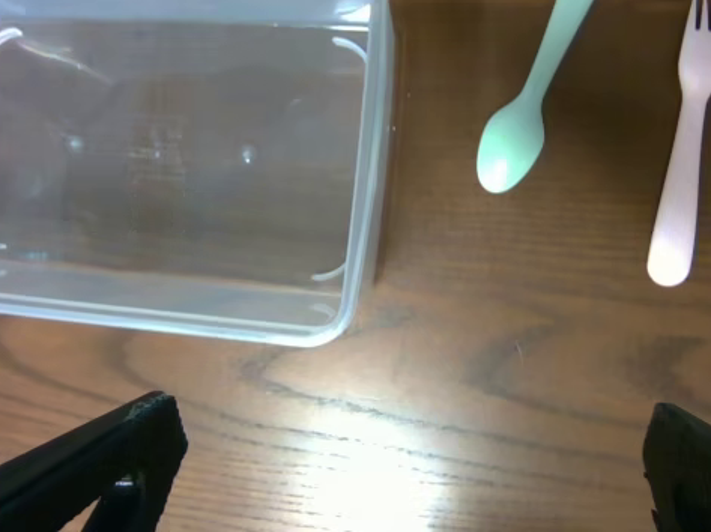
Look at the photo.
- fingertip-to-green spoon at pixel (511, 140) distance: 0.208 m
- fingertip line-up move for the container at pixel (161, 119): left by 0.156 m / up by 0.024 m
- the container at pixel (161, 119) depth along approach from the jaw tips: 0.243 m
